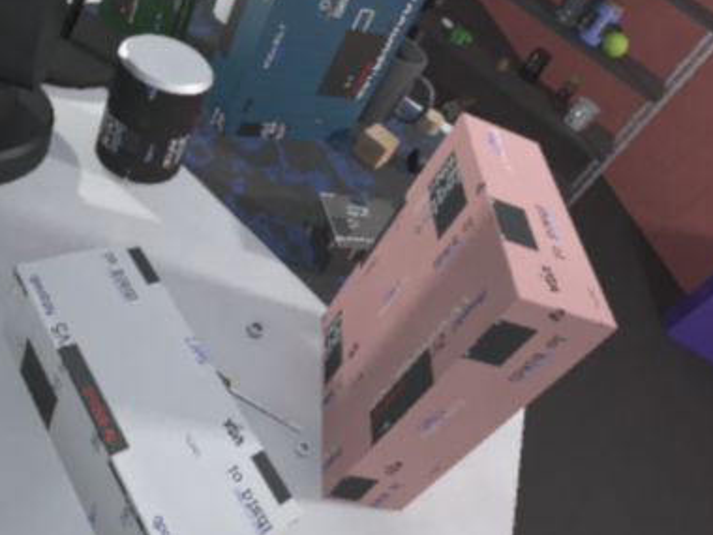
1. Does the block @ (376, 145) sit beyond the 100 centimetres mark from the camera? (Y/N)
N.
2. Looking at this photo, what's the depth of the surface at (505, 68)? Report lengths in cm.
209.2
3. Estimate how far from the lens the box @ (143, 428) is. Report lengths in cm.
33.9
